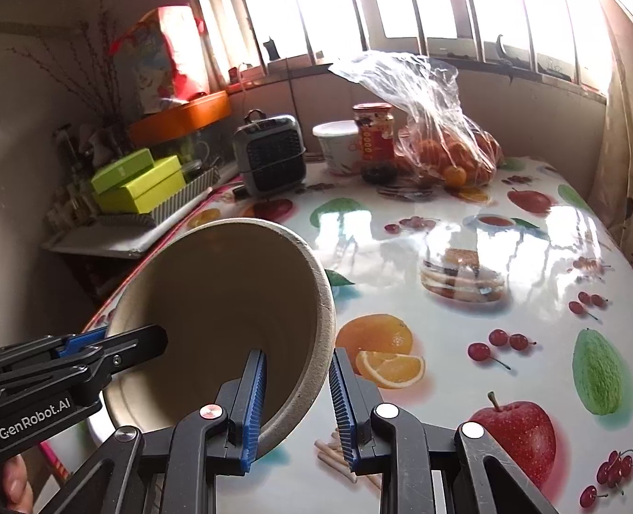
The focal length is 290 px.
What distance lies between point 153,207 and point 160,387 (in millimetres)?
529

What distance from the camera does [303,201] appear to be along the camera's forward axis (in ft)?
1.504

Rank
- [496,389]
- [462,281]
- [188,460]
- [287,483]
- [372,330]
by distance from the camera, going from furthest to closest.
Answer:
[462,281] > [372,330] > [496,389] > [287,483] > [188,460]

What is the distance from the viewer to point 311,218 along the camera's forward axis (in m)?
0.408

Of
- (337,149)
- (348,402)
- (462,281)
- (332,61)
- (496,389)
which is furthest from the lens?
(332,61)

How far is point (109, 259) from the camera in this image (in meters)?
0.873

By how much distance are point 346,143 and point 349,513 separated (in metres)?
0.505

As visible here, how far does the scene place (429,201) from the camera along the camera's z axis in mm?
399

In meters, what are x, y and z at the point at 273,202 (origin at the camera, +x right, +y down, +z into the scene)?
(-0.072, -0.093, 0.476)

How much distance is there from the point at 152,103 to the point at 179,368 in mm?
738

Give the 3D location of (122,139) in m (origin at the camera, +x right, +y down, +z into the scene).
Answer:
(-0.630, -0.414, 0.736)

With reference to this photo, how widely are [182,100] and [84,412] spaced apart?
0.746m

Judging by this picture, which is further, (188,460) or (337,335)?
(337,335)

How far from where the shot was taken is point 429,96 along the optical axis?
1.425 feet

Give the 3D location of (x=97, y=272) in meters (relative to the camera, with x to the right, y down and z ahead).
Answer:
(-0.809, 0.038, 0.837)

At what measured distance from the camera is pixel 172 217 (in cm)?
55.0

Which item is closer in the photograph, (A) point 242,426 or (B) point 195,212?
(A) point 242,426

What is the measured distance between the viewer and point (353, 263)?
313mm

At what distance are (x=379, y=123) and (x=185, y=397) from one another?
1.423 ft

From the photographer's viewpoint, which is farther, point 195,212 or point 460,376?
point 195,212

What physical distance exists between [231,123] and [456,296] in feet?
2.499

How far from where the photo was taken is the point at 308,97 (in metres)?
0.669

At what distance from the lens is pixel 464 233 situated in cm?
32.5
